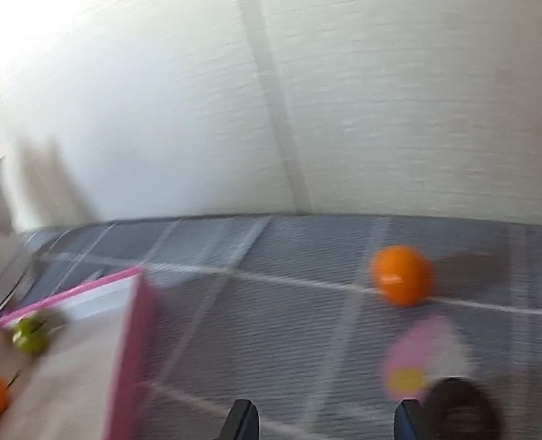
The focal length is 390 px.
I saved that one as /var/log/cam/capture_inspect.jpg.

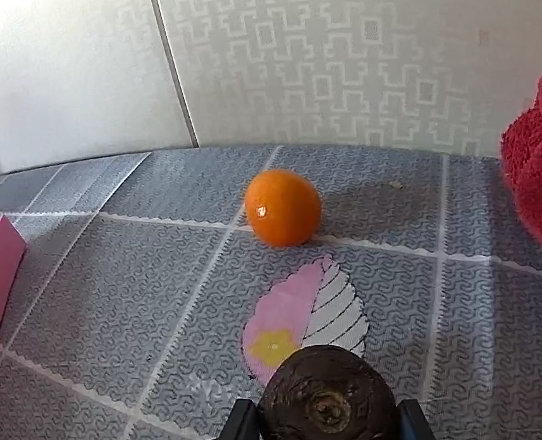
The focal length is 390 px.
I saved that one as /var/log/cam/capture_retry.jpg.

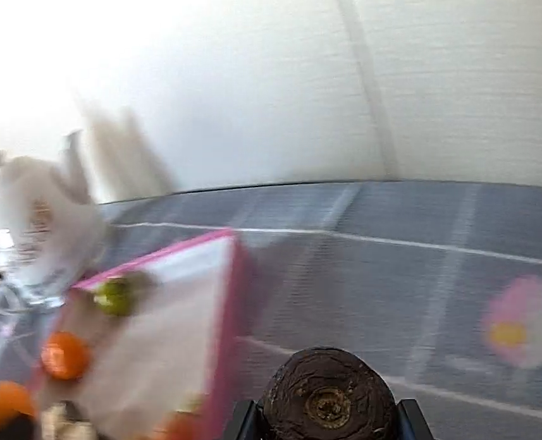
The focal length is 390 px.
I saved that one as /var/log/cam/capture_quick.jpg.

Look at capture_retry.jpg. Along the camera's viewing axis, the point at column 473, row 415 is 105 mm out.
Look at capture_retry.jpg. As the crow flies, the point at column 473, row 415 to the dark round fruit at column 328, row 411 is 53 mm.
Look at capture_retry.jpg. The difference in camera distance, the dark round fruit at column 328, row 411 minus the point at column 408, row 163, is -117 mm.
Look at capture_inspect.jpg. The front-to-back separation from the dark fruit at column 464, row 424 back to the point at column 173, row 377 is 96 mm.
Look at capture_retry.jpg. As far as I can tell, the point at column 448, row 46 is 186 mm from the camera.
